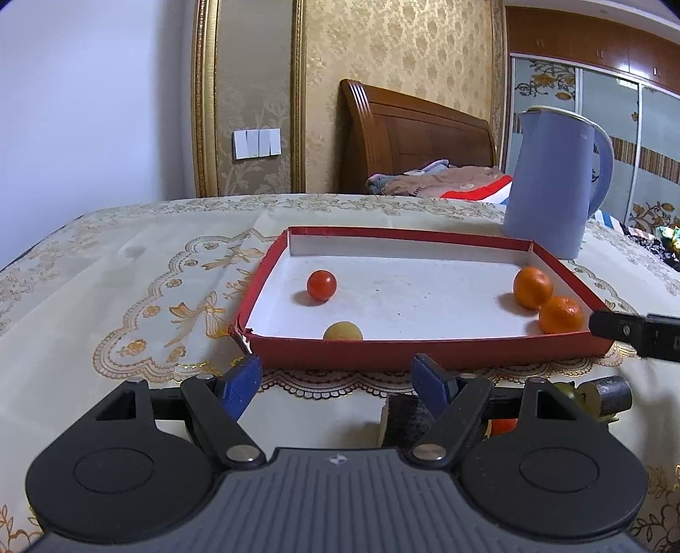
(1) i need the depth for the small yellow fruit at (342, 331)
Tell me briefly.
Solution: Estimated at 8.3 inches.
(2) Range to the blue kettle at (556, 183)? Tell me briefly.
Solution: 14.8 inches from the camera.
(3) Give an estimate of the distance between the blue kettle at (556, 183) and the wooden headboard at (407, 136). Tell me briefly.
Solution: Looks like 45.2 inches.
